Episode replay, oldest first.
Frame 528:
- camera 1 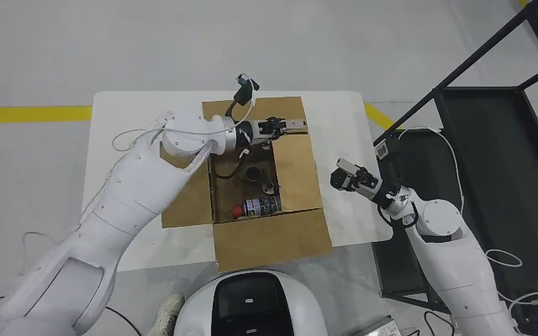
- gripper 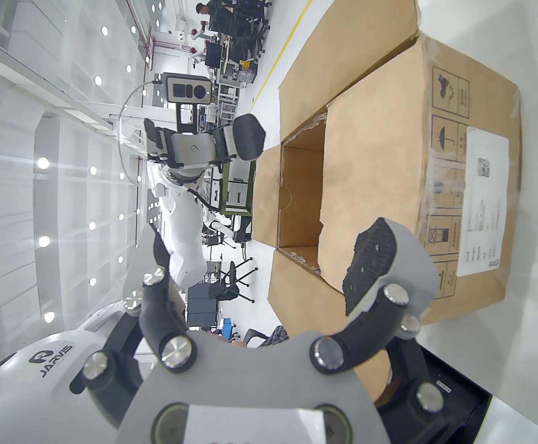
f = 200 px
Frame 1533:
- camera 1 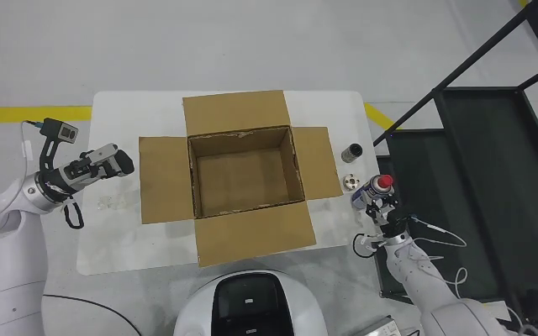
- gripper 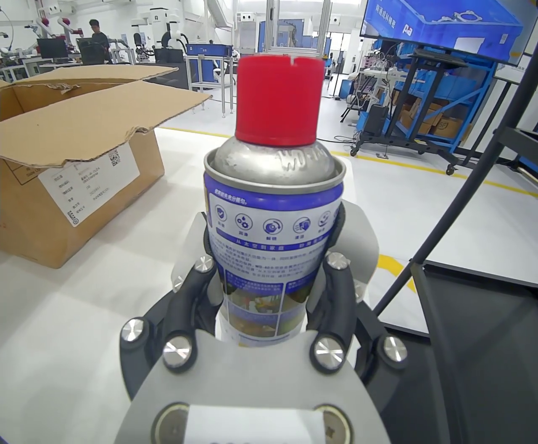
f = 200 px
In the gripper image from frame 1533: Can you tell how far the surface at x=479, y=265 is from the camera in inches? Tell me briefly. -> Estimated at 42.6 inches.
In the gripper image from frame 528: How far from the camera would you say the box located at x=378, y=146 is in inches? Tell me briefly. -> 7.2 inches, roughly.
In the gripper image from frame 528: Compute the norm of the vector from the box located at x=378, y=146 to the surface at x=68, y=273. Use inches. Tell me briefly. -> Just about 221.0 inches.
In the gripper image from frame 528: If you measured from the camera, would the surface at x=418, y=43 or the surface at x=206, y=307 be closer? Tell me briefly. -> I'd say the surface at x=418, y=43.
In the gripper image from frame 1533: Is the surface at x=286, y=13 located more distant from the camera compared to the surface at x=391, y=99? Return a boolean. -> true
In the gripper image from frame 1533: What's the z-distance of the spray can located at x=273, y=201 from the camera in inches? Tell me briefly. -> I'd estimate 2.7 inches.
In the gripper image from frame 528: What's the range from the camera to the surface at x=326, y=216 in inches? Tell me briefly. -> The depth is 10.0 inches.
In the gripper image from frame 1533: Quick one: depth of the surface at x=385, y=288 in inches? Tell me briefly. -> Looks like 38.4 inches.
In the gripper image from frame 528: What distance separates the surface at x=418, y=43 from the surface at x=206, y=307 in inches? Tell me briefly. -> Looks like 136.5 inches.
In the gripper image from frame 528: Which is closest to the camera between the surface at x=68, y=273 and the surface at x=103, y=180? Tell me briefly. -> Going with the surface at x=68, y=273.
